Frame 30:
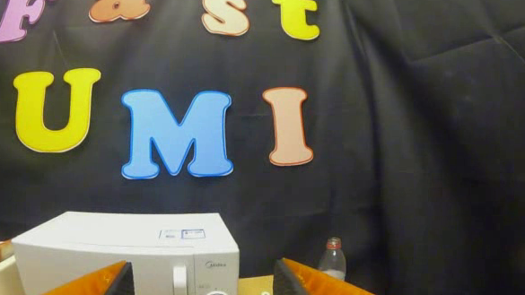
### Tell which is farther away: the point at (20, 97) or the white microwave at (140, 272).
point at (20, 97)

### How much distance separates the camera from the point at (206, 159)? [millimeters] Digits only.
852

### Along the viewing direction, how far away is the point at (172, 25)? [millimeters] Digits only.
887

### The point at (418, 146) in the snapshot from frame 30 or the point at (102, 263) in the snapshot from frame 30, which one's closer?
point at (102, 263) in the snapshot from frame 30

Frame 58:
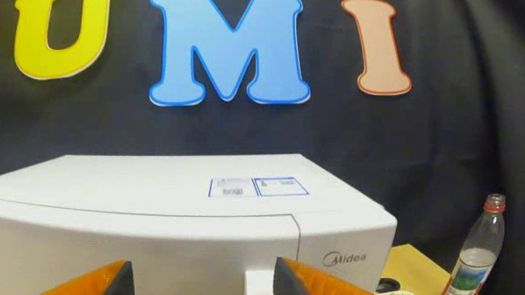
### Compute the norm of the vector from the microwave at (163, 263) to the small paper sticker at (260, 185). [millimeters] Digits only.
116

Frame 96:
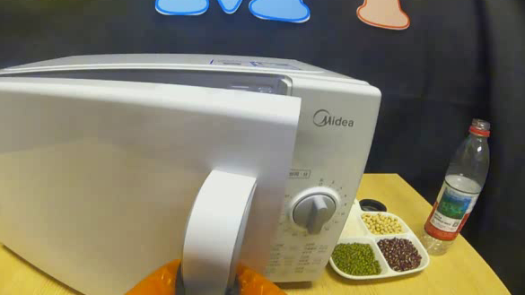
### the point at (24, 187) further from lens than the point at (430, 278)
no

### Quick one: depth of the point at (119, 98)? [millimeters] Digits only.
112

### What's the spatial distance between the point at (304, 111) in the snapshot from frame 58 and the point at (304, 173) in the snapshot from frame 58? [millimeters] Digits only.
340

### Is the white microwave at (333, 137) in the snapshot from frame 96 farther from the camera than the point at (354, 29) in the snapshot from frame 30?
no

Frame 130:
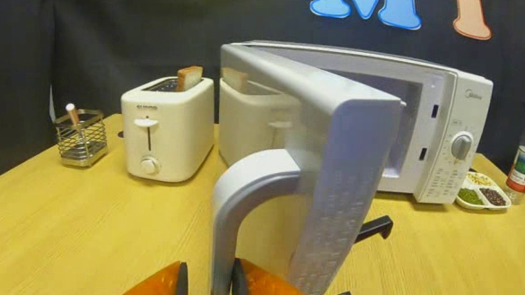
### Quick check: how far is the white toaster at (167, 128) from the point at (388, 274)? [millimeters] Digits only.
377

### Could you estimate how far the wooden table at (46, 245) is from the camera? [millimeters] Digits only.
274

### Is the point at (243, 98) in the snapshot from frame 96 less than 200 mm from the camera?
yes

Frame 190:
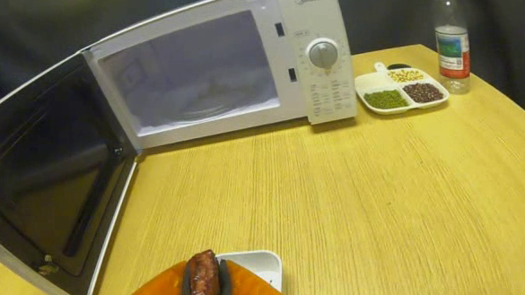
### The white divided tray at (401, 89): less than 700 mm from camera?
yes

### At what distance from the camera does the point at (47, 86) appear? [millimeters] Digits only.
250

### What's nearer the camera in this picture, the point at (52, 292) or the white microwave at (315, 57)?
point at (52, 292)

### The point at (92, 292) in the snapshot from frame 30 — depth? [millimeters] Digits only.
96

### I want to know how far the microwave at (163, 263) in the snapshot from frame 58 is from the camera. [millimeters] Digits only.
149

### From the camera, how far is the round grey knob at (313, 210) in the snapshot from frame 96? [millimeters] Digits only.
223

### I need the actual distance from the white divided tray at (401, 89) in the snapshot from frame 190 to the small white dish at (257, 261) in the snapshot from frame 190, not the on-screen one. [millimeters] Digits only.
407

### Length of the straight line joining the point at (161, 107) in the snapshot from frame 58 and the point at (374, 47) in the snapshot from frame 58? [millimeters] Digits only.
501

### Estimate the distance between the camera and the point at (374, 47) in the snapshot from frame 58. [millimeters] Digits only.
612

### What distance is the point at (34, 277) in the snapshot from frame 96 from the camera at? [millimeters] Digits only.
220

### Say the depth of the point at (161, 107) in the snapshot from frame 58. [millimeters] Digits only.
567

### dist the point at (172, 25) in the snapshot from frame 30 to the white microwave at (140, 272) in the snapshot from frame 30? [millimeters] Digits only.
872

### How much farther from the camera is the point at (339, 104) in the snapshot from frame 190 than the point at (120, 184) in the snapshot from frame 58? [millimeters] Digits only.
189

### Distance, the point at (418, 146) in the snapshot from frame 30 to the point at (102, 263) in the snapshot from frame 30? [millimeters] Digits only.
835

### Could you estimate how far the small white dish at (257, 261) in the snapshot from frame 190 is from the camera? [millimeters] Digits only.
243

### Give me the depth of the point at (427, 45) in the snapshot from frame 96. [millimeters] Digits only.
609

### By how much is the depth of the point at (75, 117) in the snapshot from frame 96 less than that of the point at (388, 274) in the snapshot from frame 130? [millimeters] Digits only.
178

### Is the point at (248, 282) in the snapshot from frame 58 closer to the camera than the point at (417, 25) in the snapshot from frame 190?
yes

